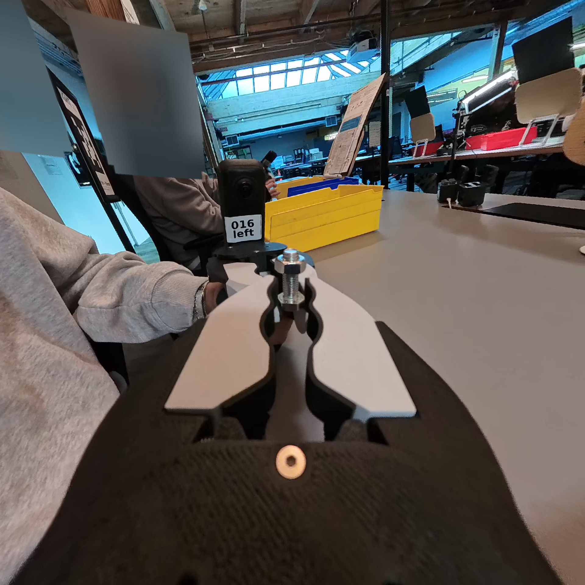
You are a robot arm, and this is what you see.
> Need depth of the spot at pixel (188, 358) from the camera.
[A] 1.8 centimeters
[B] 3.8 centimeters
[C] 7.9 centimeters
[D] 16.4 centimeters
C
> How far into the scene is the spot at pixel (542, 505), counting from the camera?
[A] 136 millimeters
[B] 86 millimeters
A
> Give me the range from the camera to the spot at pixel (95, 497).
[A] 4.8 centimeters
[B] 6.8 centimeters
A
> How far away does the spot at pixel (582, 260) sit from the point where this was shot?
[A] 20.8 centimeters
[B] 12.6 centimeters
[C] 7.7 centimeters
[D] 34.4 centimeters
D
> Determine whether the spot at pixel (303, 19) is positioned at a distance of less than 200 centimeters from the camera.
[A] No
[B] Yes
A
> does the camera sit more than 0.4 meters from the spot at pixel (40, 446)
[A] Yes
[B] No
B
